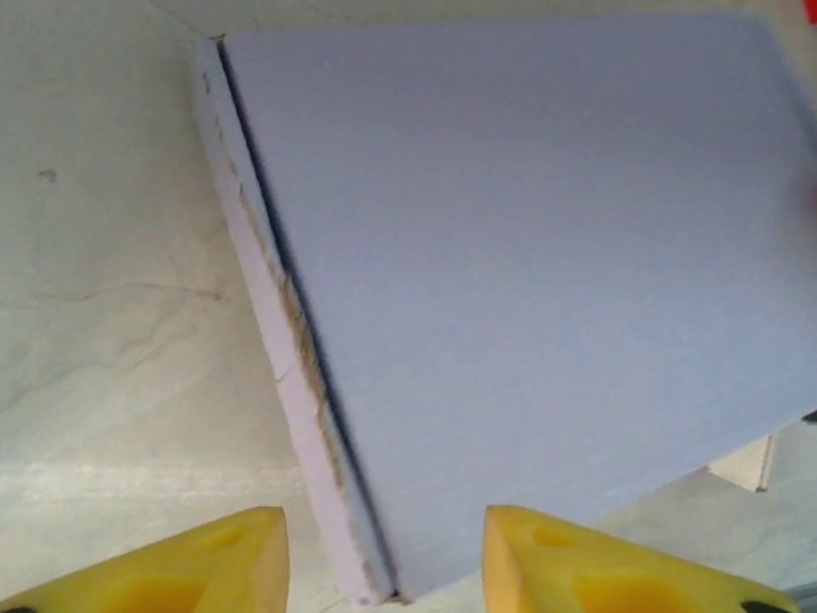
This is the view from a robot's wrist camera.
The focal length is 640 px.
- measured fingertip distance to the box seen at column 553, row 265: 85 millimetres.
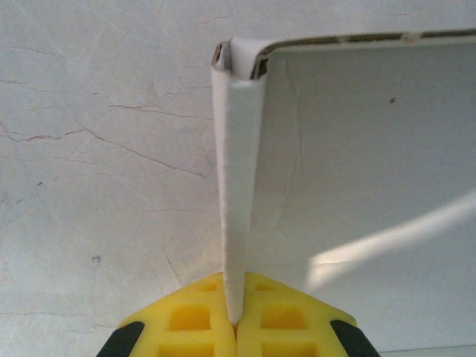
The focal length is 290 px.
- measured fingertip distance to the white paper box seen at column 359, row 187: 76 millimetres.
